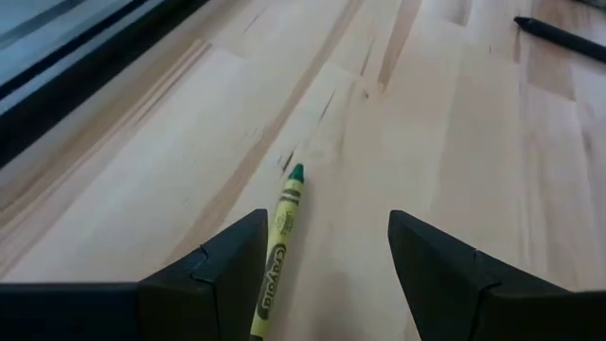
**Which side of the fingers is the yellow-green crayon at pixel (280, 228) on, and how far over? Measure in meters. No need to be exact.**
0.02 to the left

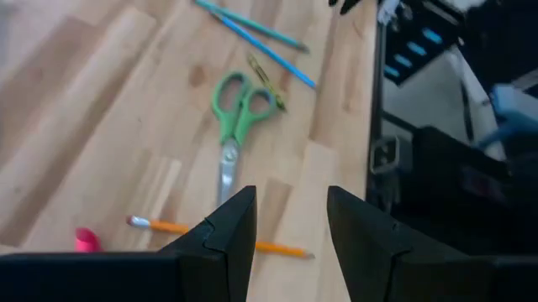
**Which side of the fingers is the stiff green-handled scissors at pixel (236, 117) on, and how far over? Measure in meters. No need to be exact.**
0.05 to the left

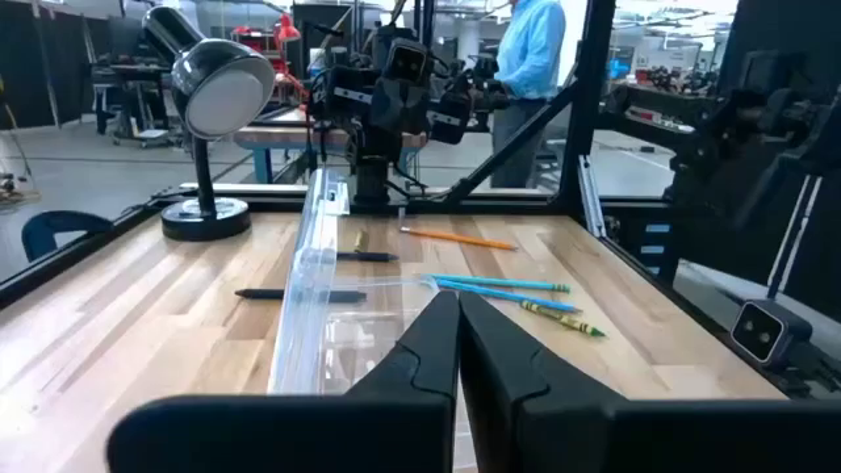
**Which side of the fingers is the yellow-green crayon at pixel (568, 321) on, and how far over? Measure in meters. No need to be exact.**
0.14 to the right

